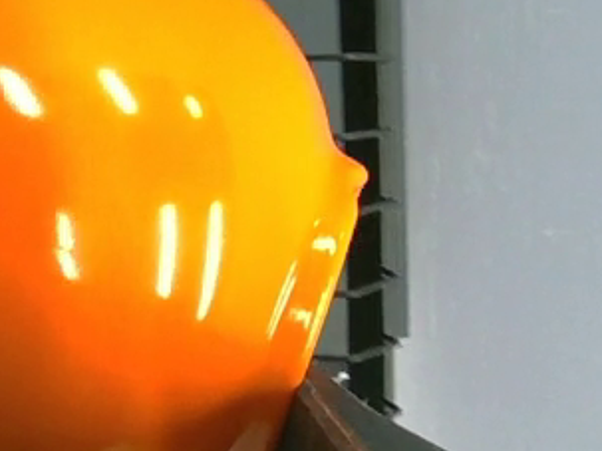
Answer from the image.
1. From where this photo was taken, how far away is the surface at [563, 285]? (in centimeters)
It's roughly 65.6 cm from the lens.
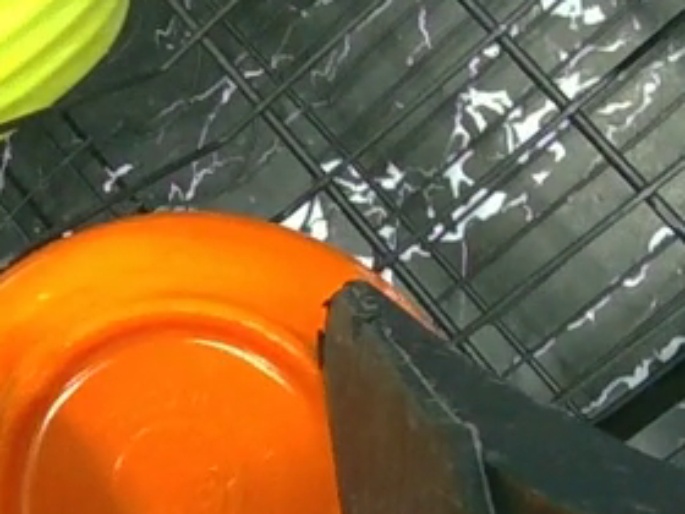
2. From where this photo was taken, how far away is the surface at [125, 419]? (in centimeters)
It's roughly 15.1 cm from the lens.
